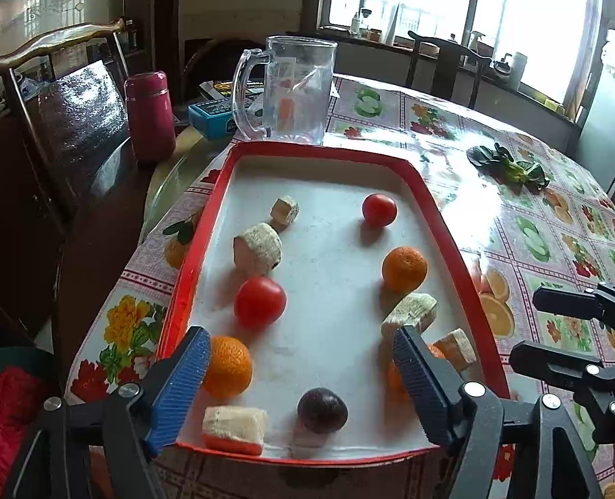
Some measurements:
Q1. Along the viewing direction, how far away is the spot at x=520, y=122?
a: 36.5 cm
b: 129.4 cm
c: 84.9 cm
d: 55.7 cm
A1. b

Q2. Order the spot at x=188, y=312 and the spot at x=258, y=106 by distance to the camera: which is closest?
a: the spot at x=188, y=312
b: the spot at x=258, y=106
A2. a

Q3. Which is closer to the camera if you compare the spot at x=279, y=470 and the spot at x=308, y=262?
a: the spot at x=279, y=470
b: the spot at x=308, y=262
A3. a

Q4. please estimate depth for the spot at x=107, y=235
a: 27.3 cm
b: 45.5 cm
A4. a

